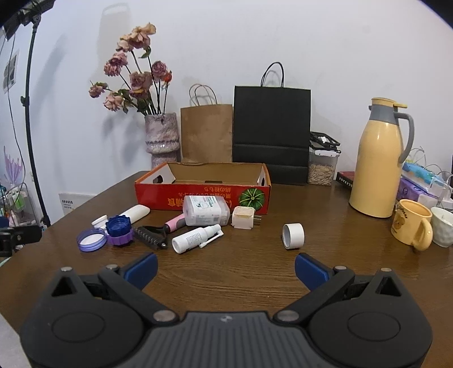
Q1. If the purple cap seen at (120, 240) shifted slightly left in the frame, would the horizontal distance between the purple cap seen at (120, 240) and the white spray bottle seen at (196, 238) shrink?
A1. no

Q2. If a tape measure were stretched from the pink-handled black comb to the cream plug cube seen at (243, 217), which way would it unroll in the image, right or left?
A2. right

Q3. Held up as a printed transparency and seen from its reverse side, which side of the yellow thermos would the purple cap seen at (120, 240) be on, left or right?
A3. right

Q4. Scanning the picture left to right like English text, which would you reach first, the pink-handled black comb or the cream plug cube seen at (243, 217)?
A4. the pink-handled black comb

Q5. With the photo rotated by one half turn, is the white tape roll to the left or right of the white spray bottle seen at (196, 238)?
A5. left

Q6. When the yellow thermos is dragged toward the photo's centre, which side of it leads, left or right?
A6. left

